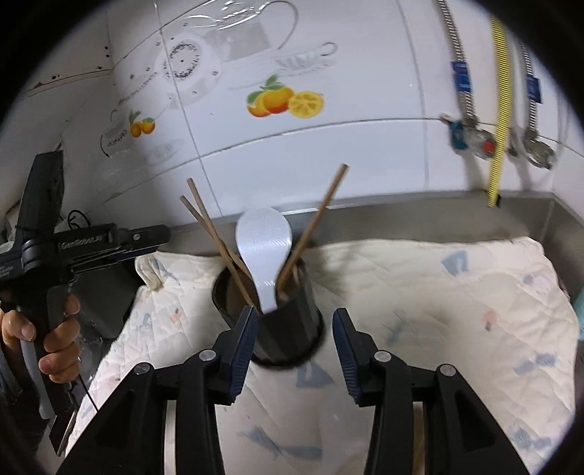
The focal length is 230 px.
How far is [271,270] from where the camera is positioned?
0.239 metres

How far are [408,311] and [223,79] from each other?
0.396 m

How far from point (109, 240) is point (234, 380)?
134 millimetres

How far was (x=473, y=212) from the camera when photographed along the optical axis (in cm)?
26.1

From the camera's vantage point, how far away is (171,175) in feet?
1.113

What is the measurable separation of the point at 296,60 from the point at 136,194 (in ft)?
1.235

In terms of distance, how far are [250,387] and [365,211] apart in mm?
273

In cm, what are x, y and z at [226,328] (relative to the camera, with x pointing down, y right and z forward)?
(13.3, -9.8, 30.5)

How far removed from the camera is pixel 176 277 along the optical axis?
1.376 ft

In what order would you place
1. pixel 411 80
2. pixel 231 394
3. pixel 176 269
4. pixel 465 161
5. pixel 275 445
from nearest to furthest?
1. pixel 231 394
2. pixel 275 445
3. pixel 411 80
4. pixel 465 161
5. pixel 176 269

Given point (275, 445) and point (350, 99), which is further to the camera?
point (350, 99)

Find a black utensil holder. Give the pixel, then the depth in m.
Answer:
(289, 325), 0.202 m

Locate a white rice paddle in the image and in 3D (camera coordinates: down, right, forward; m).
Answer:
[262, 244], at (0.007, -0.032, 0.248)

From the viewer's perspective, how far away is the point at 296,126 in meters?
0.272

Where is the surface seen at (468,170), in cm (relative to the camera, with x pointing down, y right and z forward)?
(-10.5, 26.3, 25.1)

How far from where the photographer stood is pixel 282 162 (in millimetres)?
304

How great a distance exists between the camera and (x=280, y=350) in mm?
217

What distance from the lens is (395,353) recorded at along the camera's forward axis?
21.6 centimetres

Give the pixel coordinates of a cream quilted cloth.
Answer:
(439,292)

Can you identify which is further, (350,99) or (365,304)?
(365,304)
